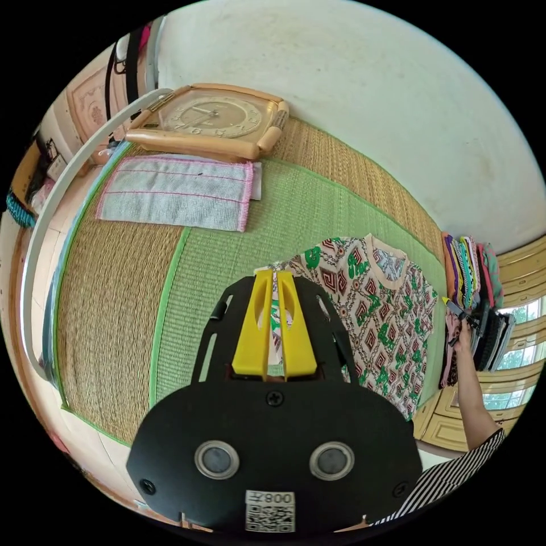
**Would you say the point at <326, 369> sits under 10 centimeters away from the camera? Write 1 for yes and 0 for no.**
1

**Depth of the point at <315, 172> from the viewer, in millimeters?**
314 millimeters.

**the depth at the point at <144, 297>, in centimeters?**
18.5 centimeters.

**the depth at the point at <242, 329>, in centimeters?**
7.8 centimeters.

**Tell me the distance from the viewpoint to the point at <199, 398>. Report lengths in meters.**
0.045 meters.

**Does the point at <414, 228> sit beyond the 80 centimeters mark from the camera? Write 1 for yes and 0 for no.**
0

